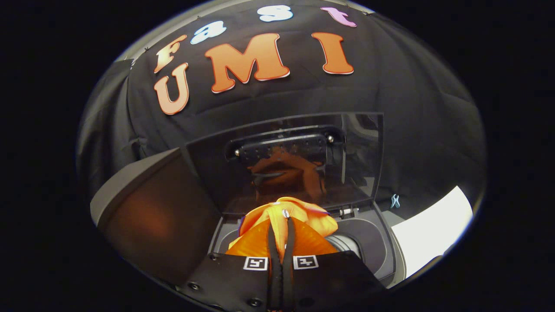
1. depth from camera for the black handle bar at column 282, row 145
0.226 m
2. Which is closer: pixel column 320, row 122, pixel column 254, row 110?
pixel column 320, row 122
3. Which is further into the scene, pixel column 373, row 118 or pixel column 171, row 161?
pixel column 171, row 161
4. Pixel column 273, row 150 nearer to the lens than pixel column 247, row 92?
yep
